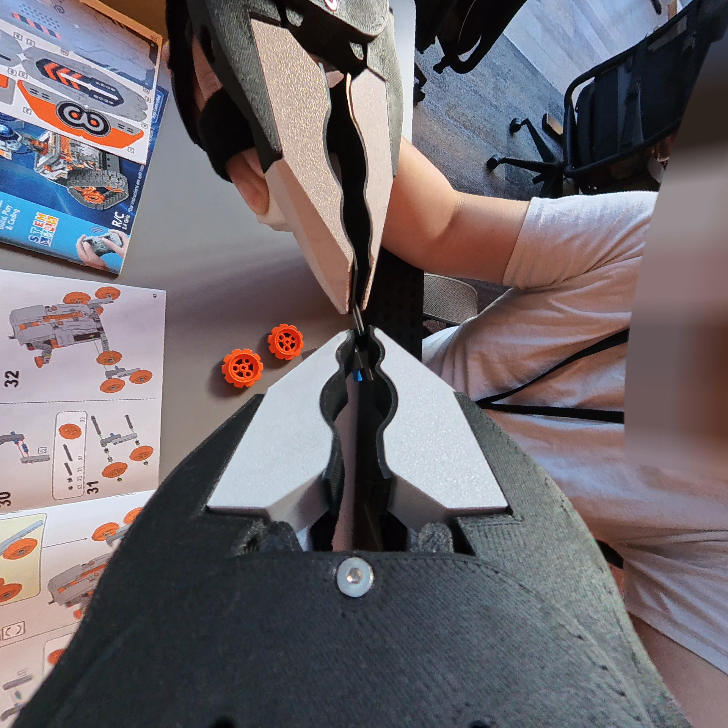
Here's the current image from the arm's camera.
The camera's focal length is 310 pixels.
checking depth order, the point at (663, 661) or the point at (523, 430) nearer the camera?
The point at (663, 661)

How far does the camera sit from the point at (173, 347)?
0.29m

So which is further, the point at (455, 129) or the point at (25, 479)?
The point at (455, 129)

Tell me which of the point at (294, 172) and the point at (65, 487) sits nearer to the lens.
The point at (294, 172)

